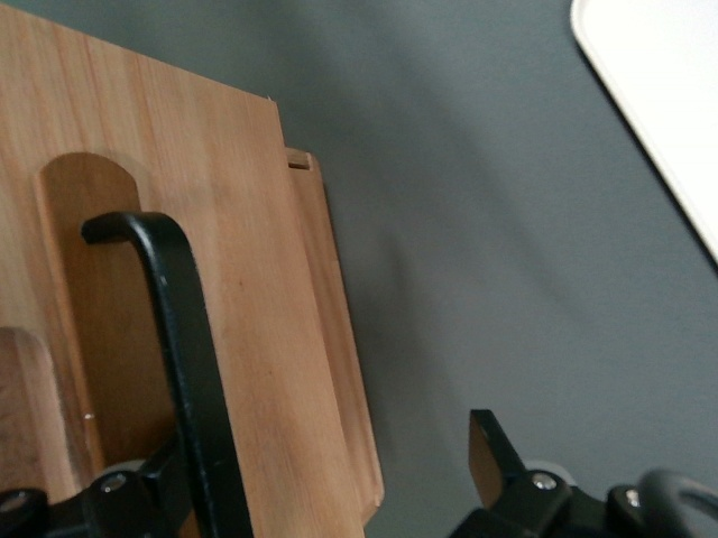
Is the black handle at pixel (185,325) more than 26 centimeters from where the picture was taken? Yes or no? No.
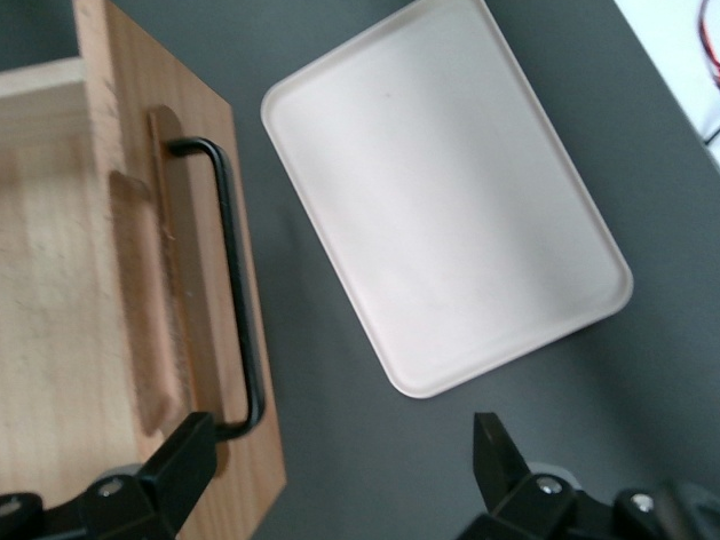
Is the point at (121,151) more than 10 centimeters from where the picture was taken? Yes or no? Yes.
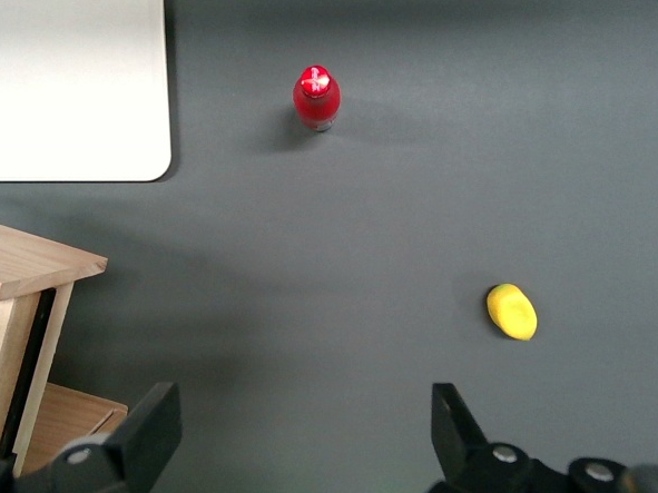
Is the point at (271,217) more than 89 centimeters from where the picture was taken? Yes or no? No.
